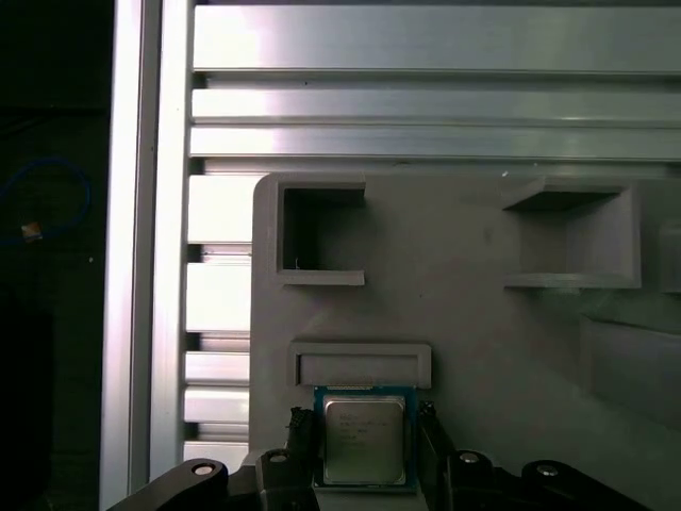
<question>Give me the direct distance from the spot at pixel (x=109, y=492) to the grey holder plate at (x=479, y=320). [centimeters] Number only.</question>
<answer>18.1</answer>
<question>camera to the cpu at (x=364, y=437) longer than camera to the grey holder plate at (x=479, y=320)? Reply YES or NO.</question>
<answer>NO.</answer>
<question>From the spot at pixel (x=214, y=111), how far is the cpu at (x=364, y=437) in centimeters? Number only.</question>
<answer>15.3</answer>
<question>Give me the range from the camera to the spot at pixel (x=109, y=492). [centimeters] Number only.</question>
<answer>18.7</answer>
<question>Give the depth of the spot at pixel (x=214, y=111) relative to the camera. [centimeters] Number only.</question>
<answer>19.3</answer>
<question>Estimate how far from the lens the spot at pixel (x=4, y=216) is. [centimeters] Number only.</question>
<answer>105.9</answer>
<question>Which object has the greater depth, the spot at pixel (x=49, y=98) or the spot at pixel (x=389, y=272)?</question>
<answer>spot at pixel (x=49, y=98)</answer>
